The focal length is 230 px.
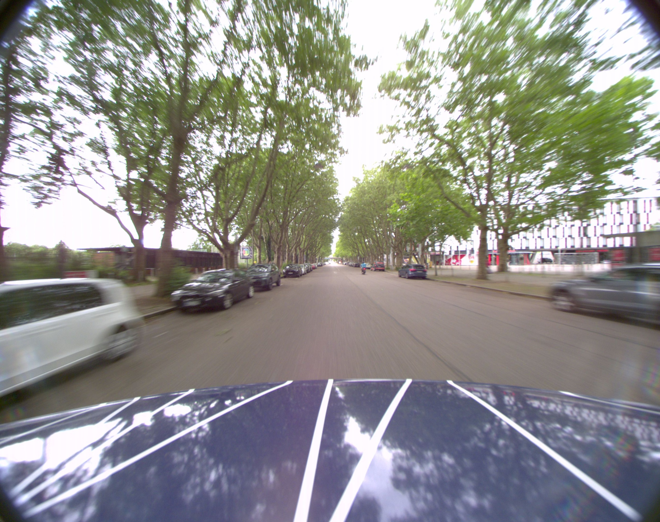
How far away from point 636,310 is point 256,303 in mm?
11577

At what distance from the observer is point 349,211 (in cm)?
4088

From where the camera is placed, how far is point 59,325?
10.4 ft

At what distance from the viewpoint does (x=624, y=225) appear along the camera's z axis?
6418cm

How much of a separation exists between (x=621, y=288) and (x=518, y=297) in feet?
19.6

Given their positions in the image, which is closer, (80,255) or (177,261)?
(177,261)

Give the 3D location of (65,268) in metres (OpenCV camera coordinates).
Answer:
(-14.19, 0.27, 12.36)

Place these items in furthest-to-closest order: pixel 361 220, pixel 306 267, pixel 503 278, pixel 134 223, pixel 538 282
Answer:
pixel 361 220 > pixel 306 267 > pixel 503 278 > pixel 134 223 > pixel 538 282

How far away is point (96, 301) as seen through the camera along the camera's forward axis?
3.84 meters

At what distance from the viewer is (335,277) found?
24.7 m

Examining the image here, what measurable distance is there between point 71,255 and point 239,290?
44.0ft

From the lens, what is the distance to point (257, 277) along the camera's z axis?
1325 cm

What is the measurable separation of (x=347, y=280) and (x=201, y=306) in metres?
14.1

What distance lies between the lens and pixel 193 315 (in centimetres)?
807

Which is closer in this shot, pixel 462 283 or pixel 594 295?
pixel 594 295

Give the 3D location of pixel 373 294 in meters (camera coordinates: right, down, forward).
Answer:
(2.18, 1.55, 11.89)

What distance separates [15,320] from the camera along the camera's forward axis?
149 inches

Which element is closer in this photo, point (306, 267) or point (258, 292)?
point (258, 292)

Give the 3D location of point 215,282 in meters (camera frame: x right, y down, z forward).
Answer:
(-5.01, 0.81, 10.04)

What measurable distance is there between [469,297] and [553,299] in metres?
3.56

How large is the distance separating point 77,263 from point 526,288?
88.0ft

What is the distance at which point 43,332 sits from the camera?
2999 mm

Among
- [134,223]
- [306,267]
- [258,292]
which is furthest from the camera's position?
[306,267]
